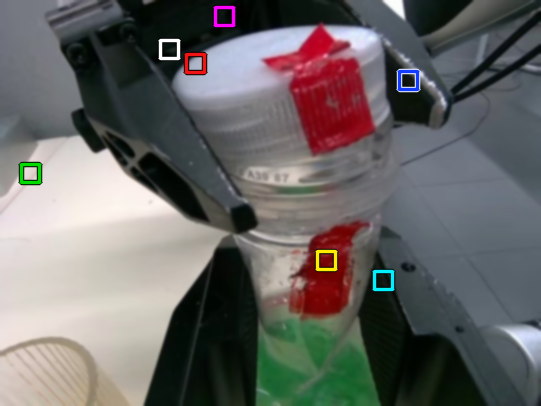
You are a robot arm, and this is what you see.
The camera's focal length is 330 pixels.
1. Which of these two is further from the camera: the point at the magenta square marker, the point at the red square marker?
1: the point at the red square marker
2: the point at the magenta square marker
2
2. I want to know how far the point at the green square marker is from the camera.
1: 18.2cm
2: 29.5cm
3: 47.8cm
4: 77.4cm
3
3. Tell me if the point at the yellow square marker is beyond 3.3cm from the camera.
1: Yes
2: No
1
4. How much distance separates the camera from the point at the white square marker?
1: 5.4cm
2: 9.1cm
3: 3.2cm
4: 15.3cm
2
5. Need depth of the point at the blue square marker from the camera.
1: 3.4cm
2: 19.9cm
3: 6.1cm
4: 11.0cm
3
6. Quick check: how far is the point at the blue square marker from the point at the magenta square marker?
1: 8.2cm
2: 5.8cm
2
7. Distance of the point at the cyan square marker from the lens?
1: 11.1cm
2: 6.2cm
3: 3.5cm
2
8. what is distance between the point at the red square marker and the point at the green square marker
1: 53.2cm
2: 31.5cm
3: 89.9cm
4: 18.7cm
1
